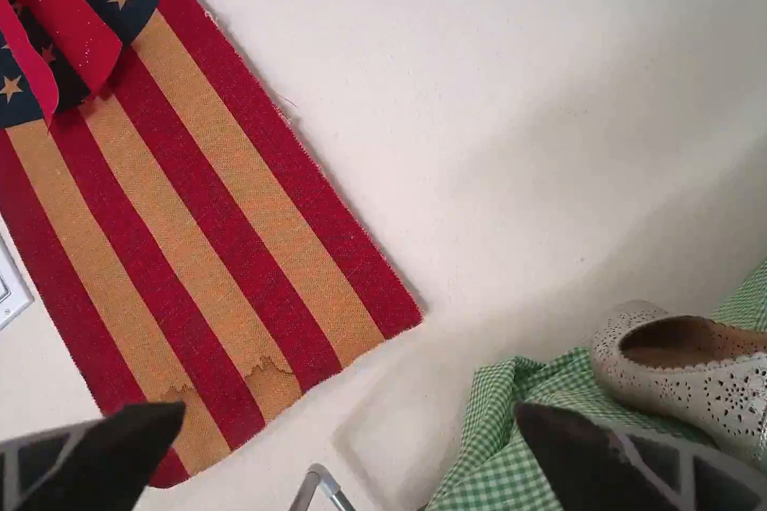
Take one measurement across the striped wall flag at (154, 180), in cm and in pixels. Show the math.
True size ≈ 33.6 cm
Edge pixels: (28, 271), (269, 98)
Size in the image = √((269 − 28)² + (271 − 98)²) = 297 px
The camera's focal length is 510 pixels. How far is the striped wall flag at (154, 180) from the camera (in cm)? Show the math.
Depth = focal length × true size ÷ size in the image = 510 × 33.6 ÷ 297 = 57.7 cm
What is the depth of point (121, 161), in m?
0.57
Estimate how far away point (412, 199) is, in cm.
53.2
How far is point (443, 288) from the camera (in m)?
0.52
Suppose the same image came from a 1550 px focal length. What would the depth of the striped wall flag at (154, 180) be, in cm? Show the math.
Depth = focal length × true size ÷ size in the image = 1550 × 33.6 ÷ 297 = 175.4 cm
